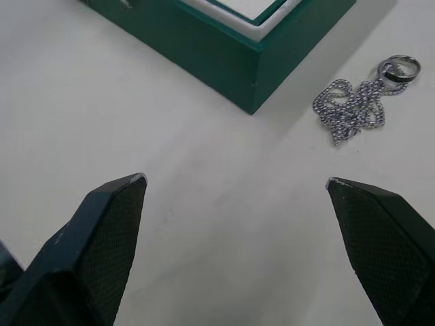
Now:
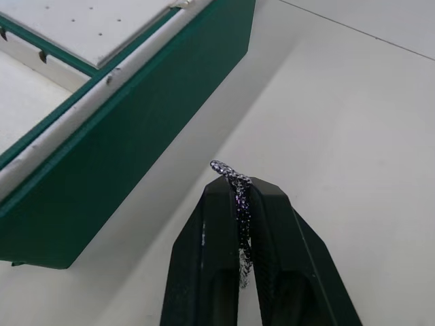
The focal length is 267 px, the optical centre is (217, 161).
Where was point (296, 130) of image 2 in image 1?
[421, 35]
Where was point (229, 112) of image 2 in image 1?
[362, 20]
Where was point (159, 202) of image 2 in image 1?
[311, 76]
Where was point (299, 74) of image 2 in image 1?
out of view
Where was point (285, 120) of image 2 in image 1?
[411, 27]
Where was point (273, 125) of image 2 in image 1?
[400, 31]
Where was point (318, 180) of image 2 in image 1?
out of view
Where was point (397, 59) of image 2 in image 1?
out of view
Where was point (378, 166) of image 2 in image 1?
out of view
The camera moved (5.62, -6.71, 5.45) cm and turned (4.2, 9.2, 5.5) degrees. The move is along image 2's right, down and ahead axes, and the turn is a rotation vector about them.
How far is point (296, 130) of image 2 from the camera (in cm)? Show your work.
Match in image 1: (421, 35)
Lens distortion: small
Without the rotation = (421, 35) rotated by (-4.2, -9.2, -5.5) degrees = (345, 54)
Shift in y = 54 − 130 = -76 px
Pixels from centre = 54 − 161 = -107 px
Depth = (focal length × move down − pixels from centre × move ahead) ÷ shift = (267 × (-6.71) − (-107) × 5.45) ÷ (-76) = (-1791.57 − (-583.15)) ÷ (-76) = -1208.42 ÷ (-76) = 15.9 cm
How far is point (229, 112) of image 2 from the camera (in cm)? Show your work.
Match in image 1: (362, 20)
Lens distortion: small
Without the rotation = (362, 20) rotated by (-4.2, -9.2, -5.5) degrees = (295, 42)
Shift in y = 42 − 112 = -70 px
Pixels from centre = 42 − 161 = -119 px
Depth = (focal length × move down − pixels from centre × move ahead) ÷ shift = (267 × (-6.71) − (-119) × 5.45) ÷ (-70) = (-1791.57 − (-648.55)) ÷ (-70) = -1143.02 ÷ (-70) = 16.3 cm
